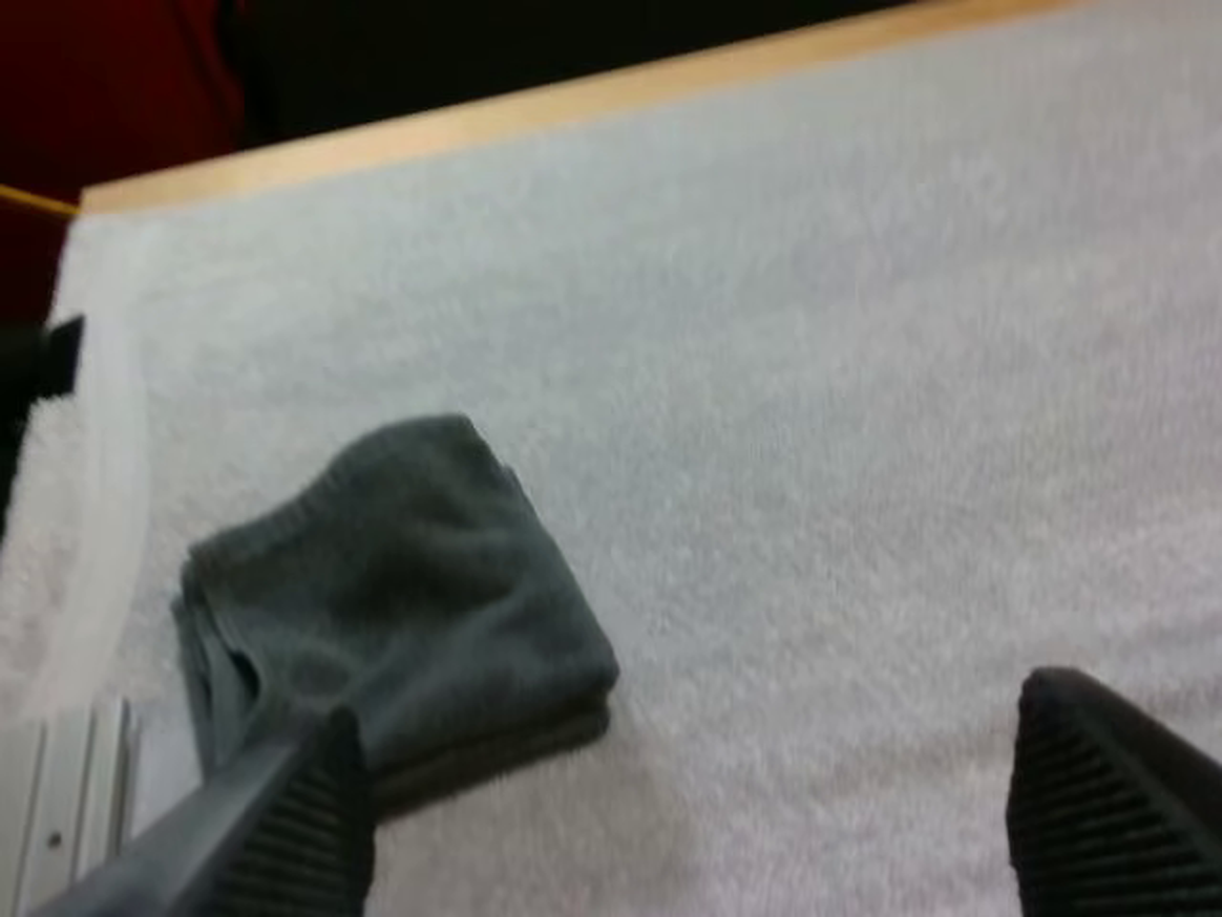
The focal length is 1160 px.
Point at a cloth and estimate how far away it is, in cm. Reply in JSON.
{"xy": [409, 597], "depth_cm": 44.9}
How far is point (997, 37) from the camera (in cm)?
77.3
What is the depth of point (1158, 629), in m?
0.44
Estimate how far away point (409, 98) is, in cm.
110.1
